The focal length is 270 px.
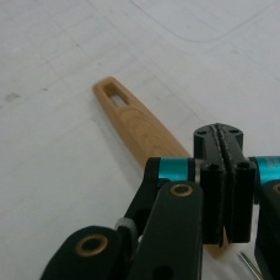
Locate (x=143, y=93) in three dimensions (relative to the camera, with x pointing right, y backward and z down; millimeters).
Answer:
(3, -172, -29)

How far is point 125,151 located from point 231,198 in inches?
3.56

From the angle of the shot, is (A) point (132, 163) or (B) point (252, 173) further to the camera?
(A) point (132, 163)

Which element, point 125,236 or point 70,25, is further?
point 70,25

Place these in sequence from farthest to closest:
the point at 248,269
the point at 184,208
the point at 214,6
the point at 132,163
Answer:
the point at 214,6 > the point at 132,163 > the point at 248,269 > the point at 184,208

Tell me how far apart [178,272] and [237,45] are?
17.1cm

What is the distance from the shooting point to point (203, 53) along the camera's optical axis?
0.179 m

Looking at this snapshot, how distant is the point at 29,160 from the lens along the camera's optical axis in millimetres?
164

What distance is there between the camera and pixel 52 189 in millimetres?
154

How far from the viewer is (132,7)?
8.22 inches

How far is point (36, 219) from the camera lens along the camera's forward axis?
0.485ft

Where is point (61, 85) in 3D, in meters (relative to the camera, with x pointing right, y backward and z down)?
(-0.049, -0.184, -0.036)

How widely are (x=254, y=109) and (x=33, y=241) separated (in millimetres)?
140

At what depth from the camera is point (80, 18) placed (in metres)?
0.211

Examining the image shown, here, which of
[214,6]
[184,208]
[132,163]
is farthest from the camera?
[214,6]

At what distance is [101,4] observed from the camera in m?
0.216

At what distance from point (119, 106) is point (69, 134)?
3.4cm

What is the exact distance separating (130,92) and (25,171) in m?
0.074

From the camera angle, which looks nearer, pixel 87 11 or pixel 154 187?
pixel 154 187

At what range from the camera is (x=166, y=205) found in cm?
6.2

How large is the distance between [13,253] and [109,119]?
3.27 inches

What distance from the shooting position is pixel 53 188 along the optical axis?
15.4 cm

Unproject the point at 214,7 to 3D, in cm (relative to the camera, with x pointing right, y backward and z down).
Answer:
(5.7, -19.7, -10.2)
